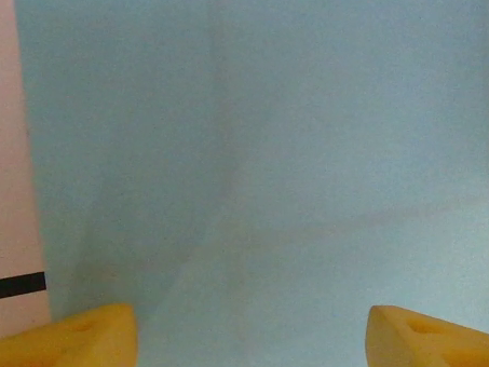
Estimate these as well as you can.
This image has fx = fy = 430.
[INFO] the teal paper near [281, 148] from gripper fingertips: 4.5 centimetres
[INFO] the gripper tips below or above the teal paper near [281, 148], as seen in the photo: below
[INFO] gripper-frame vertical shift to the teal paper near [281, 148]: 2.7 centimetres up
